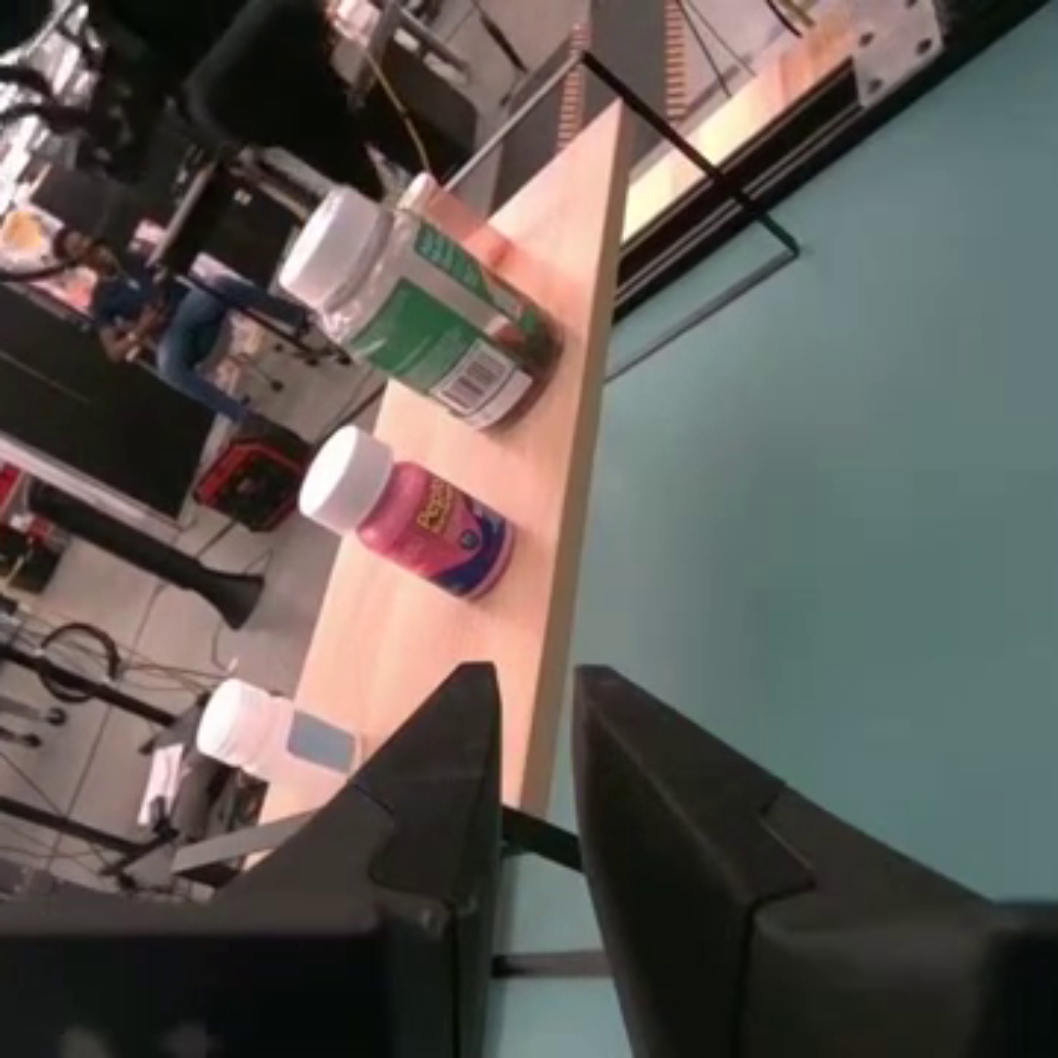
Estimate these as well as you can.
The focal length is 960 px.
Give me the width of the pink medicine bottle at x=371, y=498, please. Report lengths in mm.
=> 36 mm
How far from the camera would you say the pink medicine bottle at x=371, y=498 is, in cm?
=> 35.2 cm
